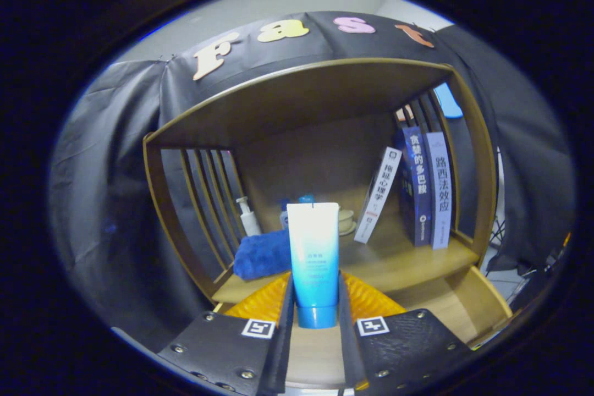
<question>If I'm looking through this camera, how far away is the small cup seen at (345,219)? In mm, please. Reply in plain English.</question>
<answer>The distance from the camera to the small cup seen at (345,219) is 460 millimetres.</answer>
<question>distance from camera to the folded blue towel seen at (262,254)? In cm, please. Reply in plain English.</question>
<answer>Measured from the camera, the folded blue towel seen at (262,254) is 35.2 centimetres away.</answer>
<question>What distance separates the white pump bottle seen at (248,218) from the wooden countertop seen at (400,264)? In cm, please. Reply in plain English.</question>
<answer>The actual distance between the white pump bottle seen at (248,218) and the wooden countertop seen at (400,264) is close to 41.2 centimetres.</answer>
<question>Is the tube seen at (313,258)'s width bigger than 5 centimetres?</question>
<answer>Nope.</answer>
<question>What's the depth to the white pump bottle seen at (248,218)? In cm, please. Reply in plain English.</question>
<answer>Seen from the camera, the white pump bottle seen at (248,218) lies at a depth of 49.2 centimetres.</answer>
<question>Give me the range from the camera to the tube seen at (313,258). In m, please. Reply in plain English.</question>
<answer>The depth of the tube seen at (313,258) is 0.116 metres.</answer>
